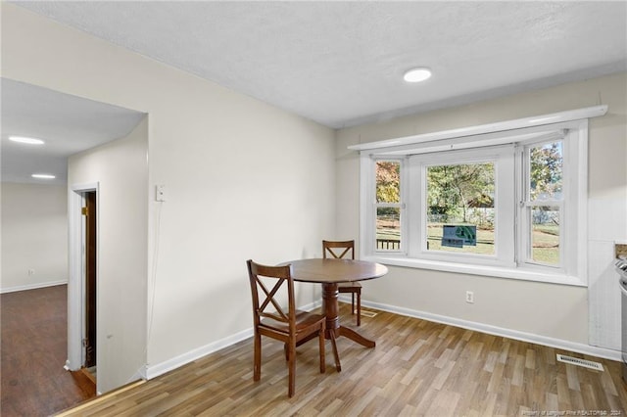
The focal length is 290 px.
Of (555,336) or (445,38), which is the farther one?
(555,336)

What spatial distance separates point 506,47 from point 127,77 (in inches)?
109

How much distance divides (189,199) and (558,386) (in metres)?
3.21

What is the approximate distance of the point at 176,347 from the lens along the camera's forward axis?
246 cm

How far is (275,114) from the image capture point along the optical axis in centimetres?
339

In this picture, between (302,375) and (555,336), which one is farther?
(555,336)

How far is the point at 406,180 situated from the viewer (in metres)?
4.01

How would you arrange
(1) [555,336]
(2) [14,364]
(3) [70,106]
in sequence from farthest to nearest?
(2) [14,364]
(1) [555,336]
(3) [70,106]

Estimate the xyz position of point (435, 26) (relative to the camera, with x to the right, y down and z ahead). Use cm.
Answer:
(78, -116, 189)

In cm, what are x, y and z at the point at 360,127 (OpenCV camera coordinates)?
(64, -112, 408)

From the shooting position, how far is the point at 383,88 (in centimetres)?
289

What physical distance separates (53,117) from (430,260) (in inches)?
160

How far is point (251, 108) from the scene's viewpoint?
3090 millimetres

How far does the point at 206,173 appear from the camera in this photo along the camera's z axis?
268 cm

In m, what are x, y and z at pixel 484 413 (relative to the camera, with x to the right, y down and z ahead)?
(1.09, 1.31, 1.88)

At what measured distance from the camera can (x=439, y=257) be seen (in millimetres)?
3748

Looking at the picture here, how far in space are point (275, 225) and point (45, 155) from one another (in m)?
3.13

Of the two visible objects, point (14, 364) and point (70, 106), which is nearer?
point (70, 106)

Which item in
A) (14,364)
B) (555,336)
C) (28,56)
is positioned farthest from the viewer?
(14,364)

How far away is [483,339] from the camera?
2.98 metres

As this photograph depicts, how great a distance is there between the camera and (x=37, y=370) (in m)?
3.37

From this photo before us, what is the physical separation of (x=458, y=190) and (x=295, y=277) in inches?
96.9

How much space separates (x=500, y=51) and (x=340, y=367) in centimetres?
273
